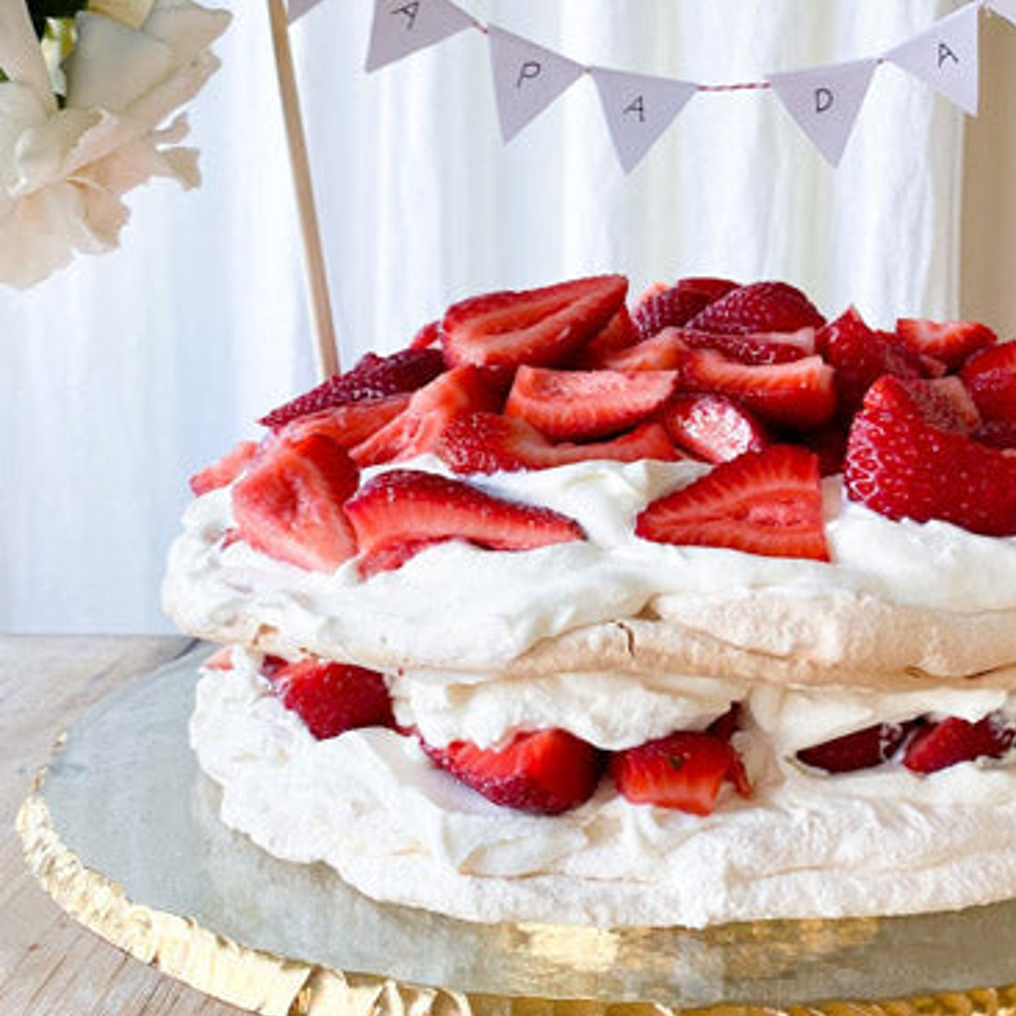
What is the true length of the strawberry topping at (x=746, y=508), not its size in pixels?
39 mm
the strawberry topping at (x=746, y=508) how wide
20 mm
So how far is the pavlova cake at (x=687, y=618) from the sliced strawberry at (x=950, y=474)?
66 mm
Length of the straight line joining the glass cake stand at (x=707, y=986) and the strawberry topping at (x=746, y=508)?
106 mm
